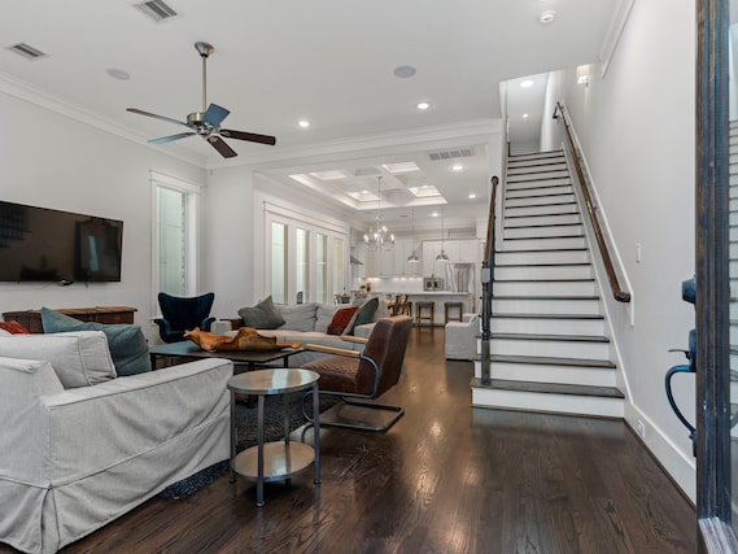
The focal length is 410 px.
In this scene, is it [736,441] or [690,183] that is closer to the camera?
[736,441]

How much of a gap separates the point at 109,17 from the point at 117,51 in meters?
0.55

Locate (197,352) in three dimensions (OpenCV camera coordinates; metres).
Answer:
(-1.58, 0.70, 3.82)

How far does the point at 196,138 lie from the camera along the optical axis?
243 inches

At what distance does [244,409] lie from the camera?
12.1 feet

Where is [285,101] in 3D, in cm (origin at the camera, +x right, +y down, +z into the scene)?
(-100, -211, 496)

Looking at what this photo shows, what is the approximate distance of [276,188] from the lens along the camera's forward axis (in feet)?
25.6

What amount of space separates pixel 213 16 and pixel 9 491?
344 centimetres

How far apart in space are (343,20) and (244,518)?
11.9 ft

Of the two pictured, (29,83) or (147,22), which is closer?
(147,22)

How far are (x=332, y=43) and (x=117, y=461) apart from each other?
142 inches

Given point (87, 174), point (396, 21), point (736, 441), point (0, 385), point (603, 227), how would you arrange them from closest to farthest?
point (736, 441)
point (0, 385)
point (396, 21)
point (603, 227)
point (87, 174)

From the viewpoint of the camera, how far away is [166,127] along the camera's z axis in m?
5.73

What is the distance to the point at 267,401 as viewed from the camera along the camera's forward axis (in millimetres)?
3921

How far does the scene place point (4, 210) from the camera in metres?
4.22

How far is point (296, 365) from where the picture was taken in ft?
17.2

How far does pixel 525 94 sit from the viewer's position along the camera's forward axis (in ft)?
27.9

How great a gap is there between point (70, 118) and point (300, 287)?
524 cm

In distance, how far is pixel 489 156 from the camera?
565cm

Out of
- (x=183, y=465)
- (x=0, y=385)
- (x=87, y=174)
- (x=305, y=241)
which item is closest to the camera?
(x=0, y=385)

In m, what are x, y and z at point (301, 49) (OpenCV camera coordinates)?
(-0.63, -2.13, 3.86)

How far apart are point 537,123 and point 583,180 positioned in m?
5.94
